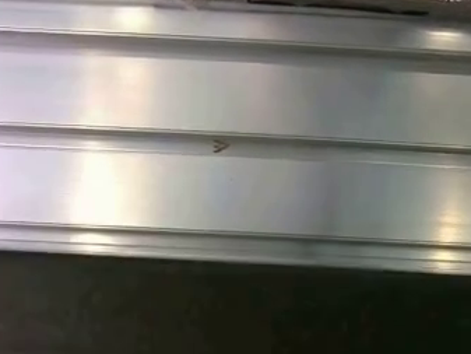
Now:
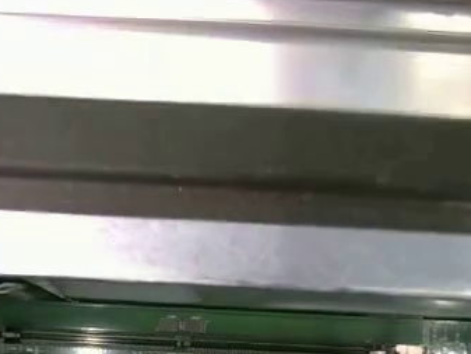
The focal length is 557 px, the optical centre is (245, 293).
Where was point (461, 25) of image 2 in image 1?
out of view
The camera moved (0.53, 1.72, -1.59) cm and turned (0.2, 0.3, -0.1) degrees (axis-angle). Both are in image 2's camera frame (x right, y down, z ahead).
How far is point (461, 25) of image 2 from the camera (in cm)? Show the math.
In image 1: out of view, so can't triangulate
Depth ≈ 24.1 cm
